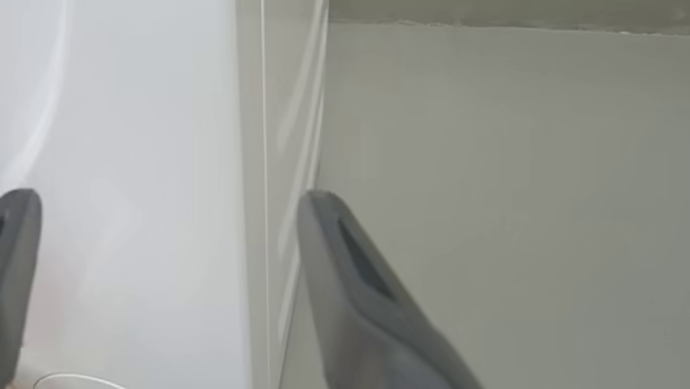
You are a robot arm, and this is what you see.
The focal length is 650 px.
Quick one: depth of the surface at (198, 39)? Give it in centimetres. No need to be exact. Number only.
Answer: 22
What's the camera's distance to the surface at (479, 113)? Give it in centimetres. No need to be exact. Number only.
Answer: 80
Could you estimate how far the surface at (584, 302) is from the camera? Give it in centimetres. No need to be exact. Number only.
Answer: 62
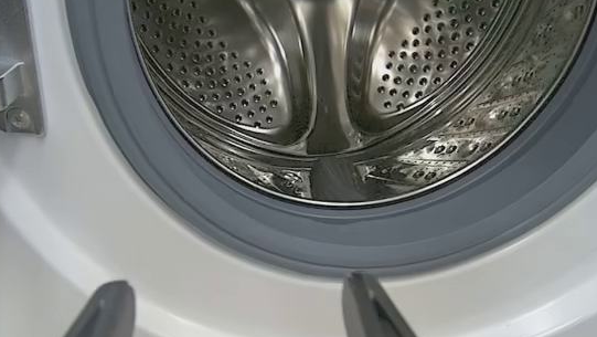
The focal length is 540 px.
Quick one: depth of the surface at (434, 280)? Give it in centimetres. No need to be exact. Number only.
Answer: 36
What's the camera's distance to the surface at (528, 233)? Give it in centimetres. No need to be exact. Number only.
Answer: 35
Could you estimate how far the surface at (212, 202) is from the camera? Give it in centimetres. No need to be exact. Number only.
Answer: 31
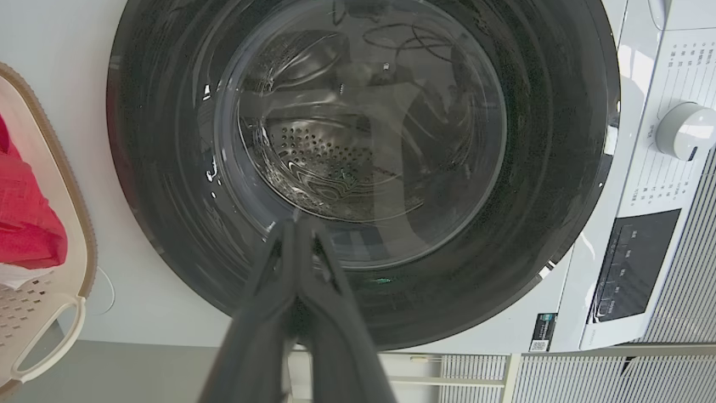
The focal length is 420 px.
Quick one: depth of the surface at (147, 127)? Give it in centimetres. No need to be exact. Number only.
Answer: 36
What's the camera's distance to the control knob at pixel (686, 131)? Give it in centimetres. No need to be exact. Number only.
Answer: 40
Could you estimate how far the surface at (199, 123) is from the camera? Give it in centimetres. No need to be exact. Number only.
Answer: 38
